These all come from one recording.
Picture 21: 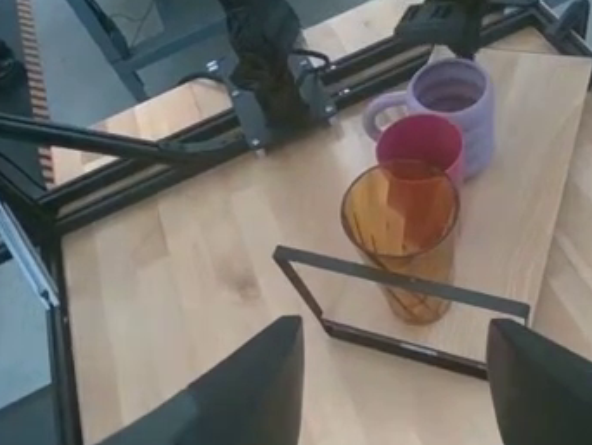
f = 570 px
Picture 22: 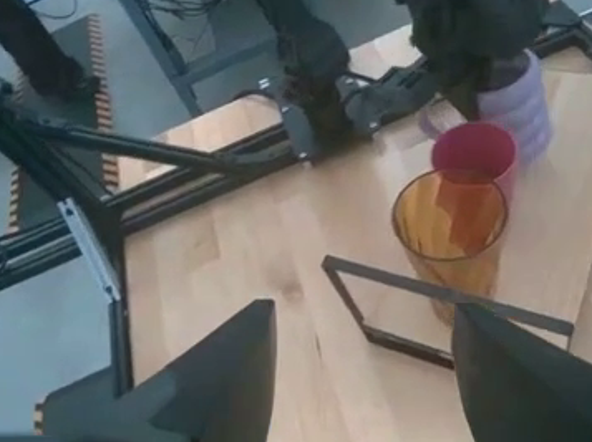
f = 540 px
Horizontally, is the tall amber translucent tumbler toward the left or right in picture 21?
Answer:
Right.
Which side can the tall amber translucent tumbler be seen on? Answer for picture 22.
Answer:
Right.
